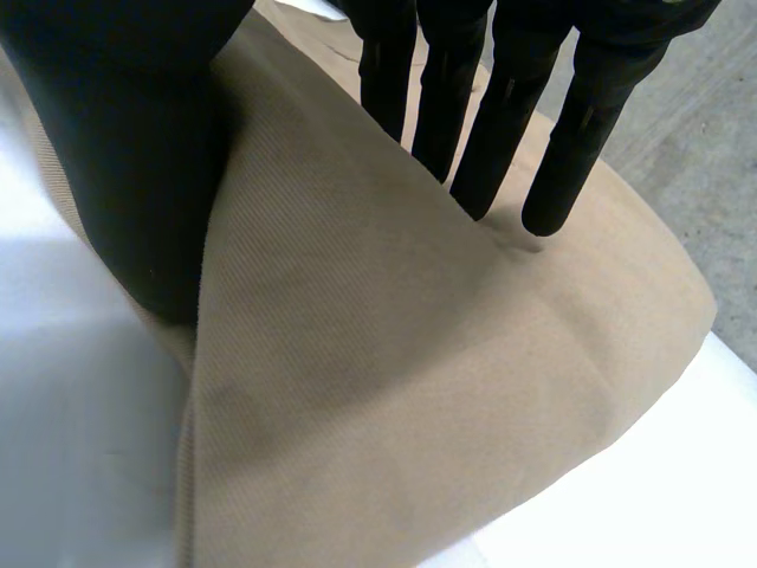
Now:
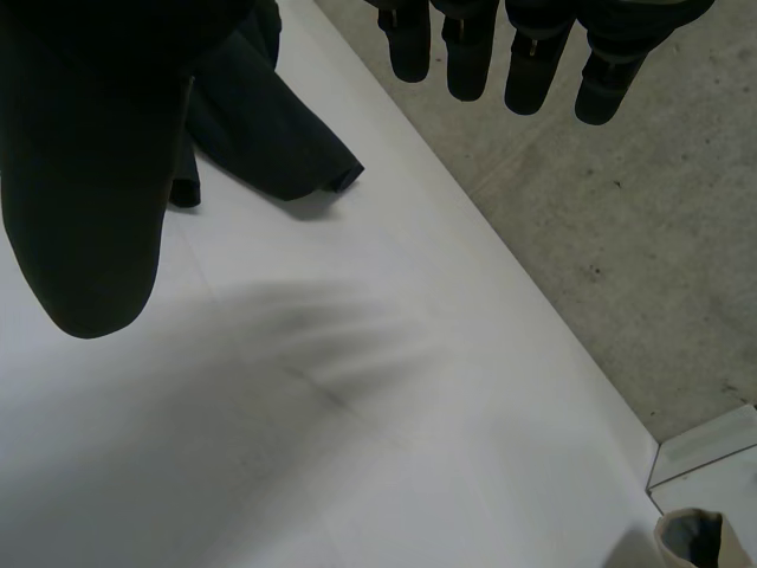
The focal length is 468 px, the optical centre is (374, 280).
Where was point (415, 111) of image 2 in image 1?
hidden
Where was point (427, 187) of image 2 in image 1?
hidden
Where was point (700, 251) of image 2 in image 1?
out of view
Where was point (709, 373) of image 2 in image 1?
out of view
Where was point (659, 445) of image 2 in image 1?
out of view
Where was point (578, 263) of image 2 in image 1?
[752, 280]
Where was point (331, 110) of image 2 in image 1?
hidden
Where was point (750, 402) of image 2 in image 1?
out of view
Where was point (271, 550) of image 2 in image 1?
out of view
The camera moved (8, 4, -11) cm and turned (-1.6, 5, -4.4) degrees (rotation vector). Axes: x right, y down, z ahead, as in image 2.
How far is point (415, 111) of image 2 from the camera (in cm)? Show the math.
Same point in image 1: hidden, so can't triangulate
Estimated depth ≈ 78.8 cm
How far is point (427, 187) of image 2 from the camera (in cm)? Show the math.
Same point in image 1: hidden, so can't triangulate
Estimated depth ≈ 60.7 cm
